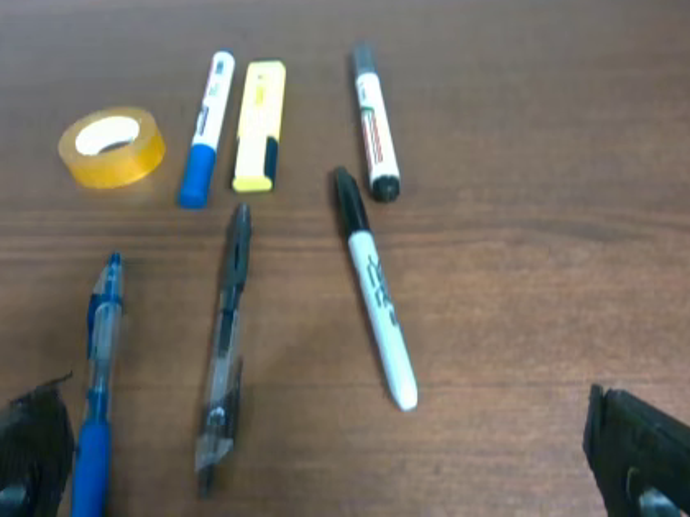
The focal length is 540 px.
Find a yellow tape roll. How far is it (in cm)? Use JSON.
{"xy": [105, 166], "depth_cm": 30.3}
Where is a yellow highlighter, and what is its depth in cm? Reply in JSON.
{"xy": [266, 73], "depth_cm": 35.1}
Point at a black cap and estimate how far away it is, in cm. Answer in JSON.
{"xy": [347, 194], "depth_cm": 28.3}
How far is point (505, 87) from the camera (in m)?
0.35
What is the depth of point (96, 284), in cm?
26.2
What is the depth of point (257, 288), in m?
0.26
